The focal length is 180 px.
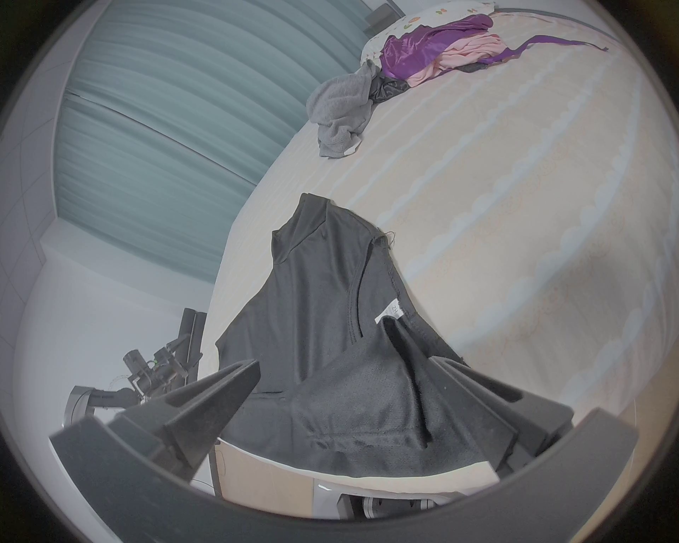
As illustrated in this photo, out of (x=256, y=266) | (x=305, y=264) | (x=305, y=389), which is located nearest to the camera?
(x=305, y=389)

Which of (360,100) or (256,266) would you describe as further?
(256,266)

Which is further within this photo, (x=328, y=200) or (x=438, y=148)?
(x=328, y=200)

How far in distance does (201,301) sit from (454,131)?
8.787ft

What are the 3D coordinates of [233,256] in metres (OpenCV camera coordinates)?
(-0.520, -0.067, 0.812)

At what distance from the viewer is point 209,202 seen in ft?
4.75

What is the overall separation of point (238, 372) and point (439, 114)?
364 millimetres

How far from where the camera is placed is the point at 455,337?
121mm

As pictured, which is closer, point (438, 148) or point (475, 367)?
point (475, 367)

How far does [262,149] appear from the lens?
125.2 cm

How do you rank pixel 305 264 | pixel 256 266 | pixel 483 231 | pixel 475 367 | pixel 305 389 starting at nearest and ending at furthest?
pixel 475 367, pixel 483 231, pixel 305 389, pixel 305 264, pixel 256 266

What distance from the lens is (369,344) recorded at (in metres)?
0.15

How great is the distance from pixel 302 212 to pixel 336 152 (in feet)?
0.48

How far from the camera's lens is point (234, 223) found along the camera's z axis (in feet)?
4.42

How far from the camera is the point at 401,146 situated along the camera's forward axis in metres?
0.23

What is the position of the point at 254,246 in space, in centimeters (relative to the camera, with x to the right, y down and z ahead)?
(-28.6, -8.0, 57.2)

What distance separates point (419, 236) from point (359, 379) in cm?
14.8

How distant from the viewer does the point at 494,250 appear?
0.12 m

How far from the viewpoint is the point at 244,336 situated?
378 millimetres

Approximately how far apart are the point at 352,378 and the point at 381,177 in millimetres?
253

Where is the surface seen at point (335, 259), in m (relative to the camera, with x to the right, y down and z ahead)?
(-0.007, -0.014, 0.238)

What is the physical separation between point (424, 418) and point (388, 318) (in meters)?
0.08

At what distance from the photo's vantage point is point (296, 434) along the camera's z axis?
17.5cm
